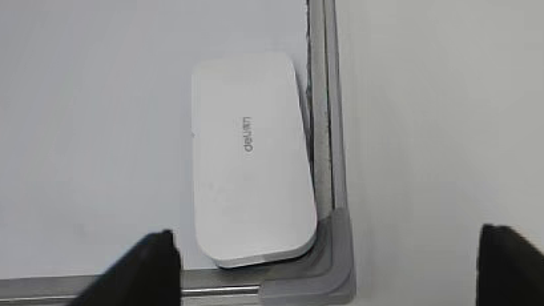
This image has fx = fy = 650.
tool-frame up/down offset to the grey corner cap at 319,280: 0.129 metres down
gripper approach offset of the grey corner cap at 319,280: 0.169 metres
